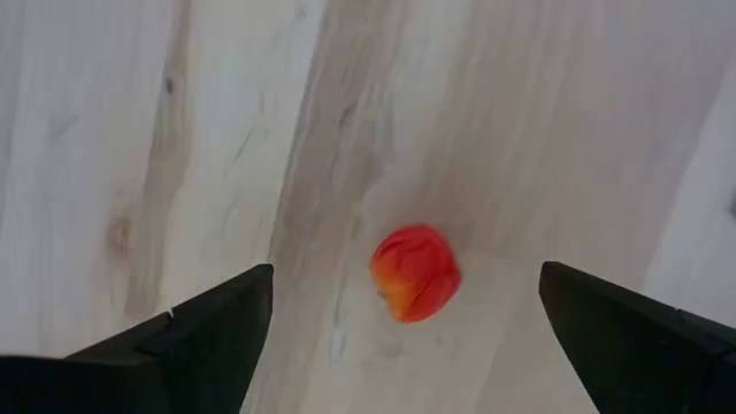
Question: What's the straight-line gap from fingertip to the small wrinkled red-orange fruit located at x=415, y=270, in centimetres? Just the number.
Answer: 0.5

